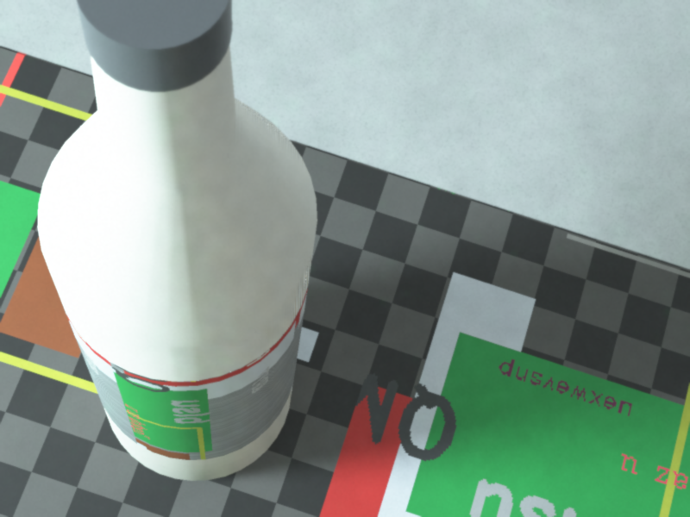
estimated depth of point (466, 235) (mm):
560
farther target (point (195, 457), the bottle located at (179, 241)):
point (195, 457)
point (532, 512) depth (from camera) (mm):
519
